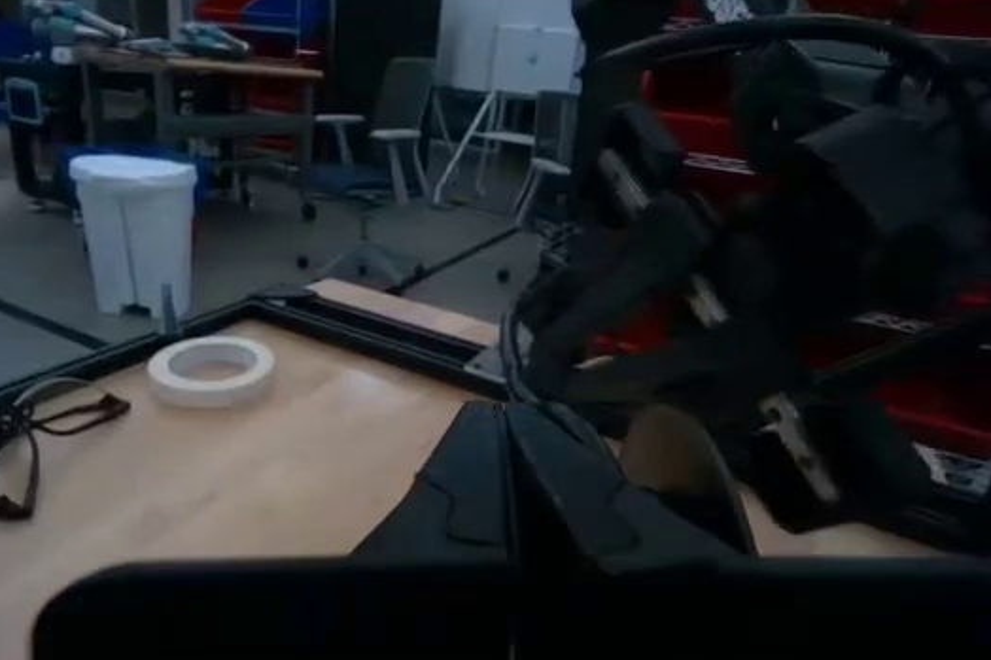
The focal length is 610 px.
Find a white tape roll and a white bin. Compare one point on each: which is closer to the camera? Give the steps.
White tape roll: pixel (184, 392), depth ≈ 52.9 cm
White bin: pixel (133, 190), depth ≈ 228.0 cm
Depths: 52.9 < 228.0
Closer to the camera: white tape roll
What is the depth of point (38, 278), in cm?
277.3
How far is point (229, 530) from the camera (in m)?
0.404
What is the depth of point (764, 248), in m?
0.228
